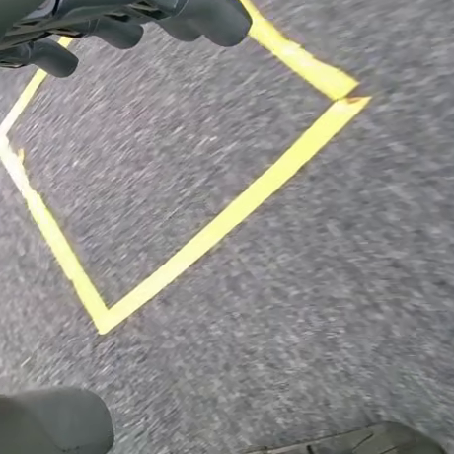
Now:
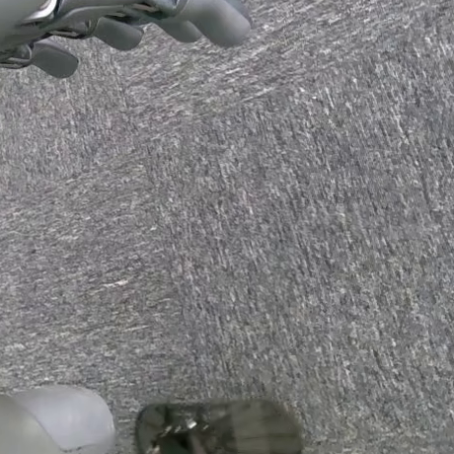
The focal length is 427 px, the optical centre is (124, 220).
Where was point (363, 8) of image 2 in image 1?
out of view
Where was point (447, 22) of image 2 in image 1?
out of view
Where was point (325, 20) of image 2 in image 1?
out of view
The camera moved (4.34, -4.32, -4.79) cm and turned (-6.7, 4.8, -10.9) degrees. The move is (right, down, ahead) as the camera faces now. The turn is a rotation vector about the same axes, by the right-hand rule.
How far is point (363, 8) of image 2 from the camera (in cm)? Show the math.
Same point in image 1: out of view, so can't triangulate
Estimated depth ≈ 47.3 cm
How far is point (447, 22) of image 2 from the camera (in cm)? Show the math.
Same point in image 1: out of view, so can't triangulate
Estimated depth ≈ 43.1 cm
